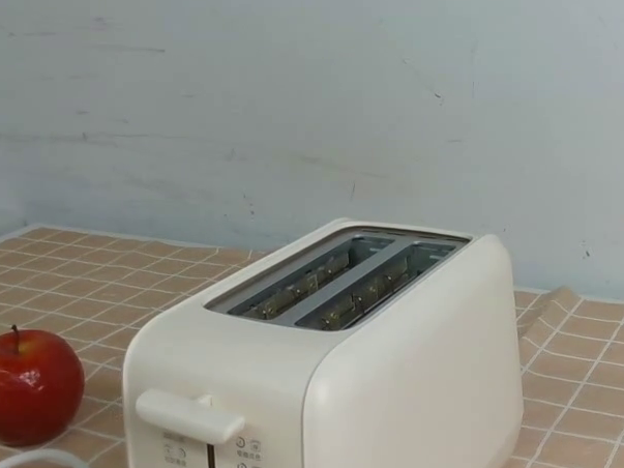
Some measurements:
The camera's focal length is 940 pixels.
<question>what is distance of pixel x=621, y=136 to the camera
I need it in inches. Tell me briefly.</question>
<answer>The z-distance from the camera to pixel x=621, y=136 is 32 in.</answer>
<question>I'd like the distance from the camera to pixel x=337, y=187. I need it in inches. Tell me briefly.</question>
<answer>The picture puts pixel x=337, y=187 at a depth of 40 in.</answer>
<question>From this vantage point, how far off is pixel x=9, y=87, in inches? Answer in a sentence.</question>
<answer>From the viewpoint of this photo, pixel x=9, y=87 is 49 in away.</answer>
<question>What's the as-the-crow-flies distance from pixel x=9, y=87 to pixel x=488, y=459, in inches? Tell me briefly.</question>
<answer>As the crow flies, pixel x=9, y=87 to pixel x=488, y=459 is 36 in.</answer>
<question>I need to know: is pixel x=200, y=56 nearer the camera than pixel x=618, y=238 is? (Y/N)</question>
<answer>N.</answer>
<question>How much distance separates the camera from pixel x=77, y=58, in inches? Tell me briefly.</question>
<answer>Pixel x=77, y=58 sits 46 in from the camera.</answer>
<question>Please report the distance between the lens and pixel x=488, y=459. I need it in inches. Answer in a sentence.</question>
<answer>From the viewpoint of this photo, pixel x=488, y=459 is 22 in away.</answer>
